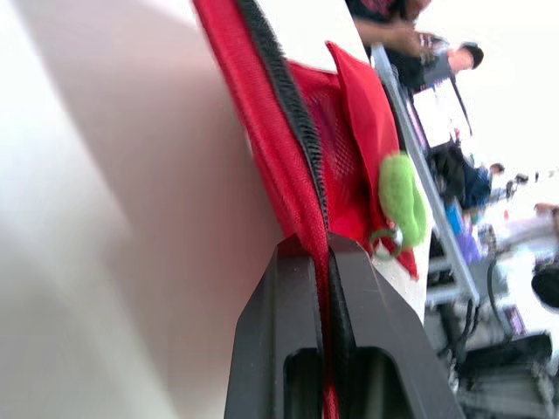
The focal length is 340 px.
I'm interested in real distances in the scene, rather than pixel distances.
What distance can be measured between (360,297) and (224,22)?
70mm

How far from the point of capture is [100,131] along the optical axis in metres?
0.114

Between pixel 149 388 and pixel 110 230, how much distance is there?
0.048m

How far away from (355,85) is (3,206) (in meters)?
0.194

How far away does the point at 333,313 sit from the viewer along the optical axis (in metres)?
0.067

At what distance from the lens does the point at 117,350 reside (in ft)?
0.311

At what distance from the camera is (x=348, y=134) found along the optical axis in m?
0.226

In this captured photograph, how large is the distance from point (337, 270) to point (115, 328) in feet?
0.226

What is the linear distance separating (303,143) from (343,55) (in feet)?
0.534

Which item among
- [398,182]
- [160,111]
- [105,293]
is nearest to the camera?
[105,293]

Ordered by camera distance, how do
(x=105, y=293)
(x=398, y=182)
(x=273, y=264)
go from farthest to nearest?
(x=398, y=182) → (x=105, y=293) → (x=273, y=264)

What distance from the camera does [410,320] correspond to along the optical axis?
0.062 metres

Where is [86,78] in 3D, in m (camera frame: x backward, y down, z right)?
(-0.115, -0.045, -0.066)

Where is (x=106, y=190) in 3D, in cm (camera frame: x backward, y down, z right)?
(-10.7, -0.7, -5.5)

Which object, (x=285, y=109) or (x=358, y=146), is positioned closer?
(x=285, y=109)

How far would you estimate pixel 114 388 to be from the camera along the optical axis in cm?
9.3

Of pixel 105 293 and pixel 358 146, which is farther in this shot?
pixel 358 146

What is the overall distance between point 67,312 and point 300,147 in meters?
0.074

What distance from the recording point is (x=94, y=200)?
0.337 ft

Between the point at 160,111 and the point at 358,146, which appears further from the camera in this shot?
the point at 358,146

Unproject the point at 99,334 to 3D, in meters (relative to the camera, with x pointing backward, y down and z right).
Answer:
(-0.094, 0.034, -0.050)

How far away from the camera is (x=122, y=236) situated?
10.8 cm

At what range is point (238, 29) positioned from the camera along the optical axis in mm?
82
